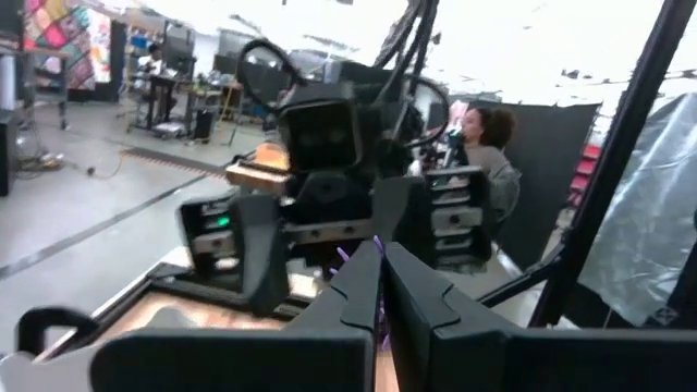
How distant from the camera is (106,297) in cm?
186.9

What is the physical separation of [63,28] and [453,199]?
6353 millimetres

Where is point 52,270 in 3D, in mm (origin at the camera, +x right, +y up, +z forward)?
(-1695, -409, 1984)

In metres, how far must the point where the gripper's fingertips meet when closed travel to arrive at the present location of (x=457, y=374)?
0.060

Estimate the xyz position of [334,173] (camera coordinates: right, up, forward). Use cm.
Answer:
(-1.0, 1.6, 22.3)

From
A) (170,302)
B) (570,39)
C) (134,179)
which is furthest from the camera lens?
(570,39)

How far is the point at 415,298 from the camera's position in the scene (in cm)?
6.8

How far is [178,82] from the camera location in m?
5.335

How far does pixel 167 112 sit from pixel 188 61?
856mm

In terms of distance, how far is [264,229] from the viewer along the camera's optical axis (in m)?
0.183

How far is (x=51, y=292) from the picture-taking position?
182.0 centimetres

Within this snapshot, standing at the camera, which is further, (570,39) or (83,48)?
(83,48)

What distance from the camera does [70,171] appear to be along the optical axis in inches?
136.22

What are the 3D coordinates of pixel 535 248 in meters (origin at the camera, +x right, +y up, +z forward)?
(1.782, -0.483, 3.386)

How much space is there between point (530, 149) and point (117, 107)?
238.34 inches

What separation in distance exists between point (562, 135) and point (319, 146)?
381.4 cm

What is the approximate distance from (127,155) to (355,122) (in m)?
5.107

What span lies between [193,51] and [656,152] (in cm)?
559.1

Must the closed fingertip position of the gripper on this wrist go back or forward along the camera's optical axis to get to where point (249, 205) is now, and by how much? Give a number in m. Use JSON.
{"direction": "forward", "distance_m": 0.088}

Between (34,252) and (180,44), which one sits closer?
(34,252)

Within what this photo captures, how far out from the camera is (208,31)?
5232 millimetres

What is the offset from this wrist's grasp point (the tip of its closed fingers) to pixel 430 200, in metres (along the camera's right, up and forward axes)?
(0.037, 0.018, 0.098)

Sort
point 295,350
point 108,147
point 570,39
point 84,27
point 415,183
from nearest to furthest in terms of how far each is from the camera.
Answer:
point 295,350 < point 415,183 < point 570,39 < point 108,147 < point 84,27

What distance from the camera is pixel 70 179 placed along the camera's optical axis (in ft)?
10.772

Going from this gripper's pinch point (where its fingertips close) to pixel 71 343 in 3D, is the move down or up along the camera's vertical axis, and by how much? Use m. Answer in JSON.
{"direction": "down", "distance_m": 0.180}

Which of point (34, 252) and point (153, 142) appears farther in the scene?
point (153, 142)

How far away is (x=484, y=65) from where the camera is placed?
4.663m
